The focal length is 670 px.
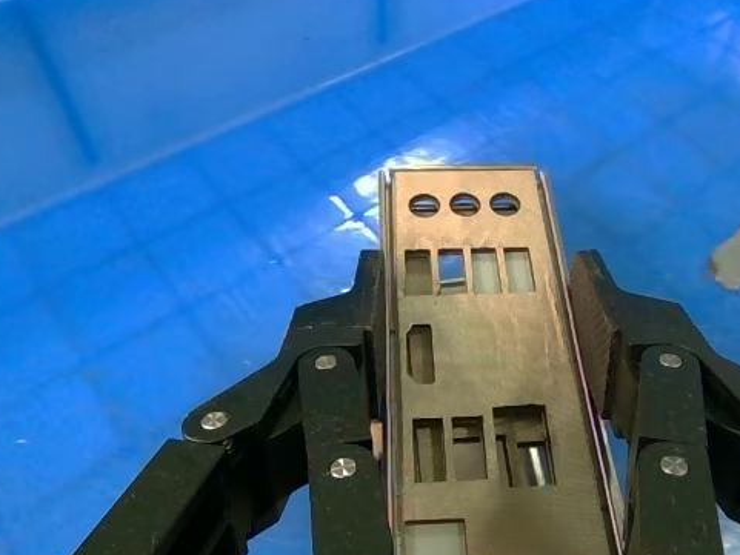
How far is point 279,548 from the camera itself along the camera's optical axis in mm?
168

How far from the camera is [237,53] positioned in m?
0.24

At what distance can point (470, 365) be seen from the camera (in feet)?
0.52

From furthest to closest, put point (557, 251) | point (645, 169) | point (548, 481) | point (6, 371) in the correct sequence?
point (645, 169)
point (6, 371)
point (557, 251)
point (548, 481)

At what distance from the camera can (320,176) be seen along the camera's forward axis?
0.24 m

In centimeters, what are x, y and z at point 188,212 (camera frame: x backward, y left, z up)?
(-23.5, 6.1, 2.2)

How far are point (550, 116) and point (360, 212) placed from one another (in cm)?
8.9

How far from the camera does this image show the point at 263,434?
0.360ft

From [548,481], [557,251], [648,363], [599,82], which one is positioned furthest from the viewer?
[599,82]

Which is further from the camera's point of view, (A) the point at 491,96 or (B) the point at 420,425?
(A) the point at 491,96

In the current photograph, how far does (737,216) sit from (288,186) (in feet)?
0.52

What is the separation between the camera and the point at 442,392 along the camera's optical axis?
154 millimetres

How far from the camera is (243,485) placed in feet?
0.35

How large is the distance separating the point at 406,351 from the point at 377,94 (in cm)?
14.3

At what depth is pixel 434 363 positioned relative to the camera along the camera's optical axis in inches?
6.24

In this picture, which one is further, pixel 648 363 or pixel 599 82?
pixel 599 82

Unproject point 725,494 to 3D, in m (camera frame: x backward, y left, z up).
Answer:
(-0.110, -0.061, -0.037)

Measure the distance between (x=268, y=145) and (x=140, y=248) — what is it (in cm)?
6.1

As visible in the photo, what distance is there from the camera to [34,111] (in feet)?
0.71

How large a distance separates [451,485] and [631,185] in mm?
142

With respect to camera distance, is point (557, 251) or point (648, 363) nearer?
point (648, 363)

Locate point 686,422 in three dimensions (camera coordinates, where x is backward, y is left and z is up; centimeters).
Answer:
(-9.7, -4.8, -2.2)

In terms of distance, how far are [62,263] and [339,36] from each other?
131 millimetres
